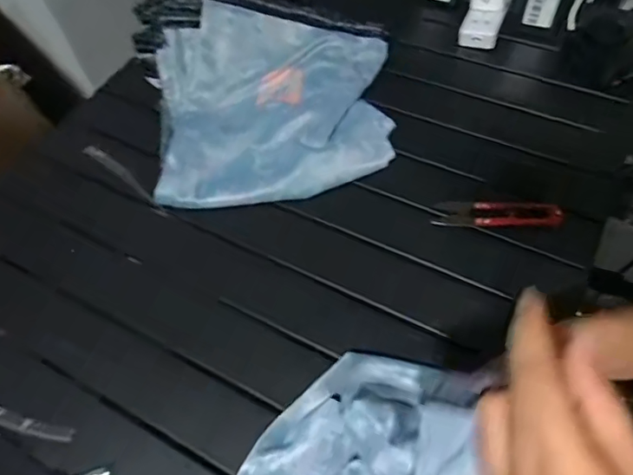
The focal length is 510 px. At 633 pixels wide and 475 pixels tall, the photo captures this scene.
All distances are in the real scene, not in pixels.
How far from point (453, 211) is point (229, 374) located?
0.257m

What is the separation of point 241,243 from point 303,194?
0.257 feet

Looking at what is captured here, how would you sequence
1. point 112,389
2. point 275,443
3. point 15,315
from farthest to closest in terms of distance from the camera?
point 15,315, point 112,389, point 275,443

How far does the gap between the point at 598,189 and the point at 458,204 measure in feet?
1.961

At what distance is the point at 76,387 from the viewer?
1.395ft

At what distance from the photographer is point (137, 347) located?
442 millimetres

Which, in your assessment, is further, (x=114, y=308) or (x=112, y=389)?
(x=114, y=308)

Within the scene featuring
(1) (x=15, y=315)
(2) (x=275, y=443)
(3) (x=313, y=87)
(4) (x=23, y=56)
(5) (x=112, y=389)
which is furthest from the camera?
(4) (x=23, y=56)

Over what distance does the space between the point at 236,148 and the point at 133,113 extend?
16.6 centimetres

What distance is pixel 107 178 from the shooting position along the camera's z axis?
55.4 centimetres

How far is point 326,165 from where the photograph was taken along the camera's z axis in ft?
1.695

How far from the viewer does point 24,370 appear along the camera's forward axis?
43.4cm

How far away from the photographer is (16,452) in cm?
40.4

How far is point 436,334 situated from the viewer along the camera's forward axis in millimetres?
432

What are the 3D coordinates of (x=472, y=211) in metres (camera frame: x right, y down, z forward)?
(0.149, -0.025, 0.493)

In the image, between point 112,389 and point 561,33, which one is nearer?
point 112,389

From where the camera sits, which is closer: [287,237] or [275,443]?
[275,443]

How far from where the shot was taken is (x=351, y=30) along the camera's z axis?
2.025 feet

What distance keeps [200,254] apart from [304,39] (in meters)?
0.283

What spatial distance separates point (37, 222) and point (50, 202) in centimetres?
2.6

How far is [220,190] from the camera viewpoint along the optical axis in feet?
1.688

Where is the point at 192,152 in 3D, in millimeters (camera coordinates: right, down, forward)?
(-126, -86, 522)

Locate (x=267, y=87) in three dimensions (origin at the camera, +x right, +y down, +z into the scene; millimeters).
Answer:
(-55, -166, 572)
